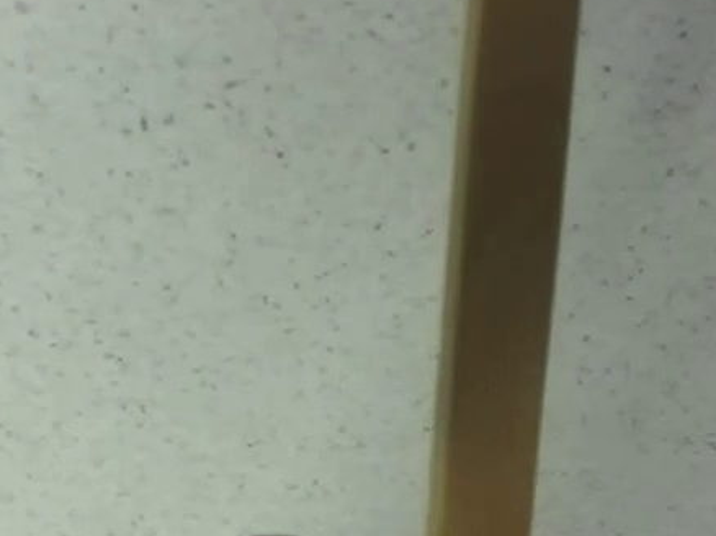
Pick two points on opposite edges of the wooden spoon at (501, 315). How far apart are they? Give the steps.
Real span ~ 1.4 cm
Opposite edges: (444, 310), (551, 320)
Apparent span = sqrt((551 - 444)**2 + (320 - 310)**2) = 107 px
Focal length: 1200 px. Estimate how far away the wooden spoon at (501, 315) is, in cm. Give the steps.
Depth = focal length * real span / apparent span = 1200 * 1.4 / 107 = 15.7 cm
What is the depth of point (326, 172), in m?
0.29
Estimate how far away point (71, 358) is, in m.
0.32
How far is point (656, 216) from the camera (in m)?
0.32
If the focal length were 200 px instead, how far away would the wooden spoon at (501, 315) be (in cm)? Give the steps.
Depth = focal length * real span / apparent span = 200 * 1.4 / 107 = 2.6 cm
